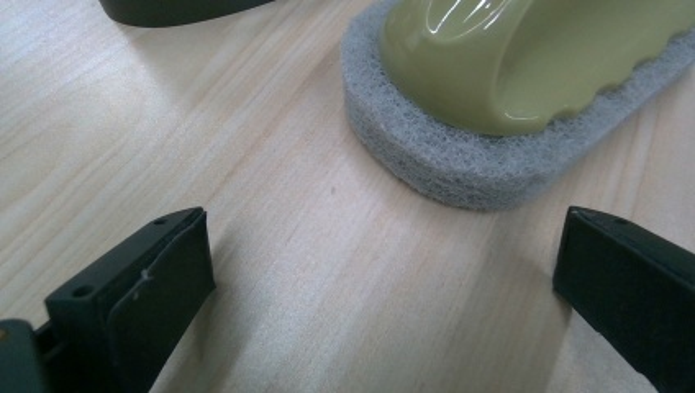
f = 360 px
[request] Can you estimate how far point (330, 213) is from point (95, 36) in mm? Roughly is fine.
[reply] about 122 millimeters
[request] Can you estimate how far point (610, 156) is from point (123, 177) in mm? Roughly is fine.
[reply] about 155 millimeters
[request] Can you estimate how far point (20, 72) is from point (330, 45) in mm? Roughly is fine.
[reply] about 115 millimeters
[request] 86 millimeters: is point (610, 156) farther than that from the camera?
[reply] yes
